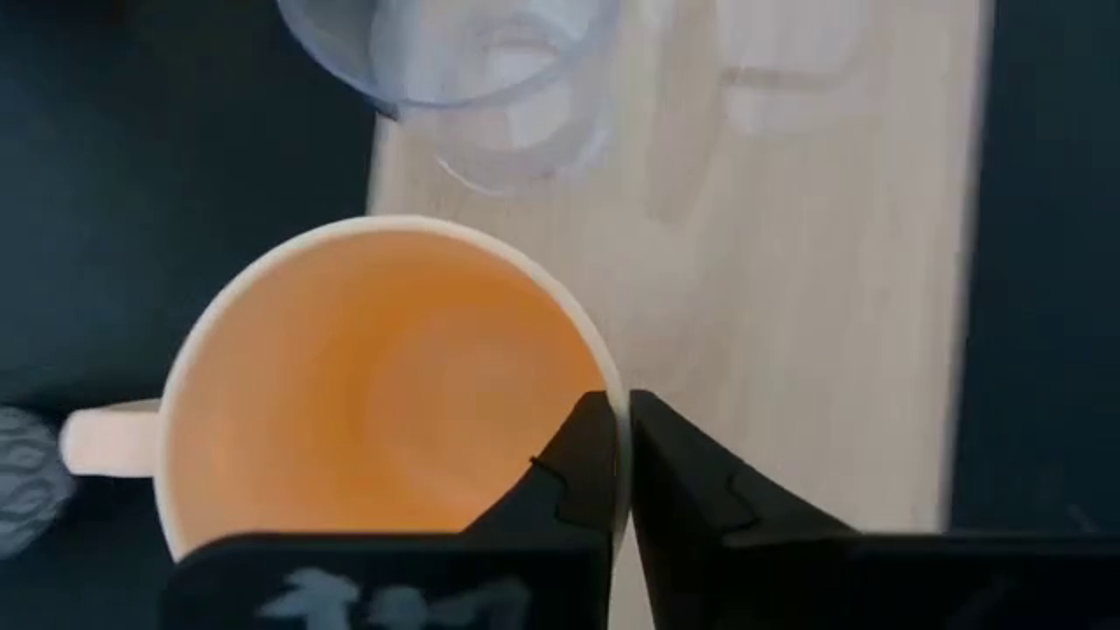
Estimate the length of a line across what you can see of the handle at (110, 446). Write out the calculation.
Actual size ≈ 1.5 cm
Edge pixels: (110, 406), (110, 476)
Size in pixels = 476 − 406 = 70 px
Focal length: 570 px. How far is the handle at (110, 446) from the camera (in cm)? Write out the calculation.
Distance = focal length × actual size ÷ size in pixels = 570 × 1.5 ÷ 70 = 12.2 cm
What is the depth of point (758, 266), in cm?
18.8
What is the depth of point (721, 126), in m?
0.190
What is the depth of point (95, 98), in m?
0.248
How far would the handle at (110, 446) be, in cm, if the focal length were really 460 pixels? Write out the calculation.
Distance = focal length × actual size ÷ size in pixels = 460 × 1.5 ÷ 70 = 9.9 cm
